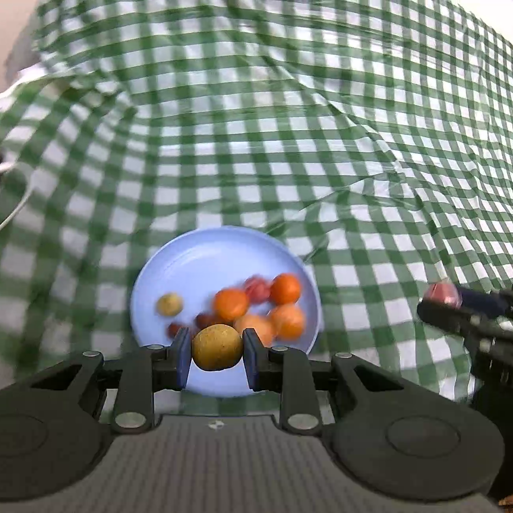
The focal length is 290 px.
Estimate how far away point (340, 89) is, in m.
0.512
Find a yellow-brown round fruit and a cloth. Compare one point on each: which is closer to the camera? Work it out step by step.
Yellow-brown round fruit: at (171, 303), depth ≈ 30.1 cm
Cloth: at (375, 134), depth ≈ 51.1 cm
Comparison: 30.1 < 51.1
Closer to the camera: yellow-brown round fruit
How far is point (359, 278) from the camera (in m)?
0.348
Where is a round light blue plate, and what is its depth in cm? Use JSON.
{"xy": [202, 262], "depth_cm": 34.9}
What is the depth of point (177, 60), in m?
0.463
